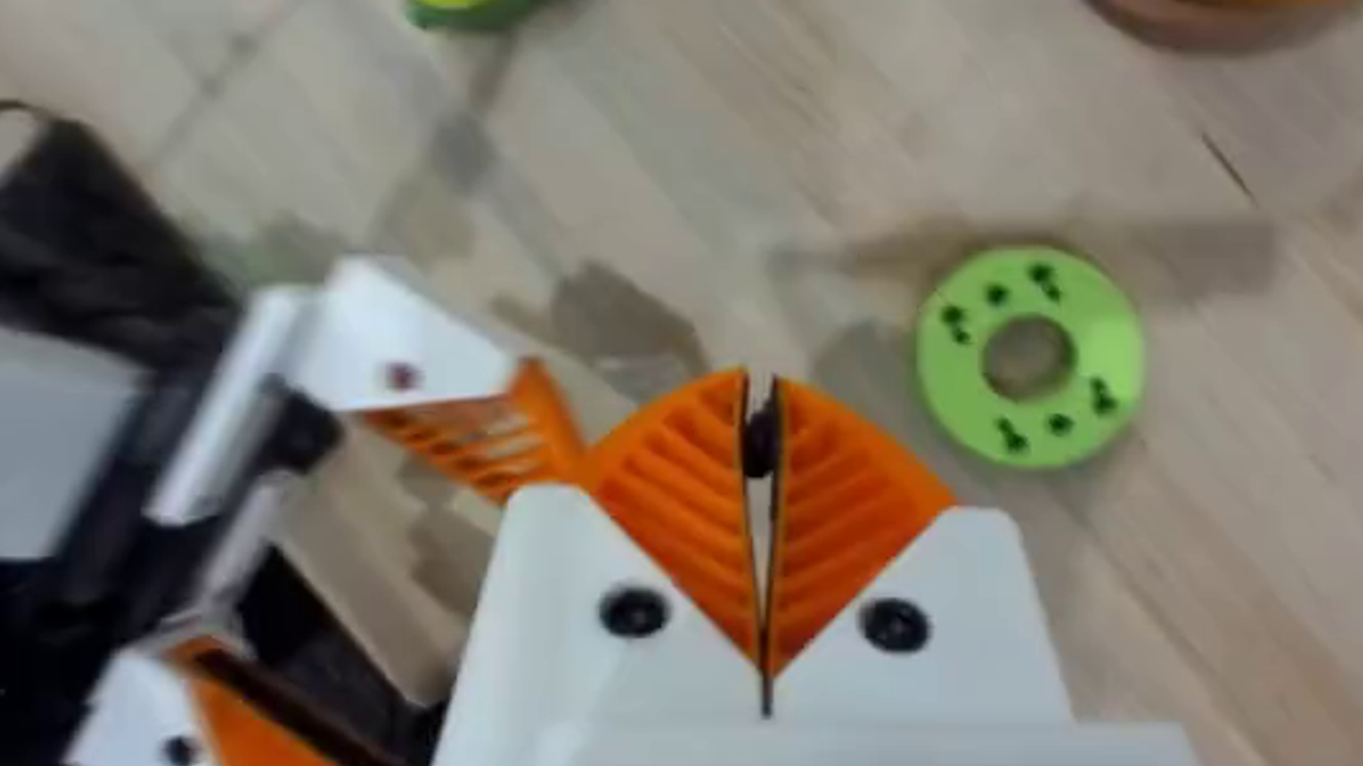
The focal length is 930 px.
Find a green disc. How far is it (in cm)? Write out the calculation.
Pixel: (1042, 430)
Endpoints: (917, 358), (1144, 358)
Size in the image = 1144 - 917 = 227 px
Actual size ≈ 8.9 cm
Distance = focal length * actual size / size in the image = 930 * 8.9 / 227 = 36.5 cm
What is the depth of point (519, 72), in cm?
41.2
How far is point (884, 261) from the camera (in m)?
0.40
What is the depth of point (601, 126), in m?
0.41
